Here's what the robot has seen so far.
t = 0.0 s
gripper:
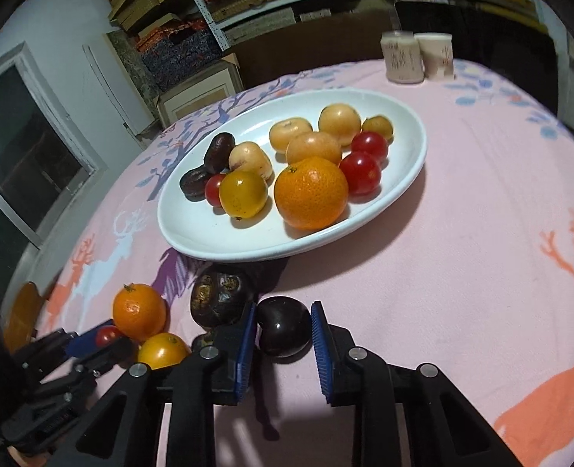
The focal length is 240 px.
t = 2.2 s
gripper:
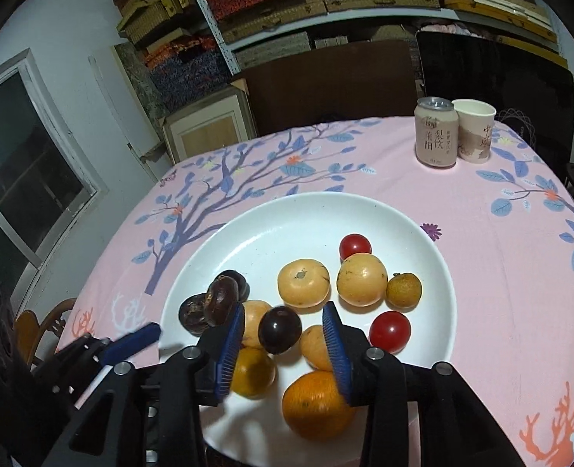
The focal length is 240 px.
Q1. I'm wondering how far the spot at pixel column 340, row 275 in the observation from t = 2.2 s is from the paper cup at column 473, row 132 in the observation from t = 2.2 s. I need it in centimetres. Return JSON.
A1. {"value_cm": 28.3}

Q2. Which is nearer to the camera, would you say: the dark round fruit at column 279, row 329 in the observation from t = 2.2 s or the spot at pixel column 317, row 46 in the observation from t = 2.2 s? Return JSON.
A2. {"value": "dark round fruit at column 279, row 329 in the observation from t = 2.2 s"}

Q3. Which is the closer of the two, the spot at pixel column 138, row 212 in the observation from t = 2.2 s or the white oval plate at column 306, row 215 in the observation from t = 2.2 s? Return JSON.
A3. {"value": "white oval plate at column 306, row 215 in the observation from t = 2.2 s"}

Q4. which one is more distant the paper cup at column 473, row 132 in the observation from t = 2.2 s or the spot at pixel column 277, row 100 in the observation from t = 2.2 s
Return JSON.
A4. {"value": "spot at pixel column 277, row 100 in the observation from t = 2.2 s"}

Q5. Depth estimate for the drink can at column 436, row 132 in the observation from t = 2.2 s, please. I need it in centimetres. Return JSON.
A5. {"value_cm": 24.6}

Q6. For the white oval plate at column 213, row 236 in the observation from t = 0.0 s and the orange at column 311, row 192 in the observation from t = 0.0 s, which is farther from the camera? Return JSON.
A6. {"value": "white oval plate"}

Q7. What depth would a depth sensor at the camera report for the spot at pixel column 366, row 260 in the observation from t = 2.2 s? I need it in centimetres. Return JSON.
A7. {"value_cm": 16.9}

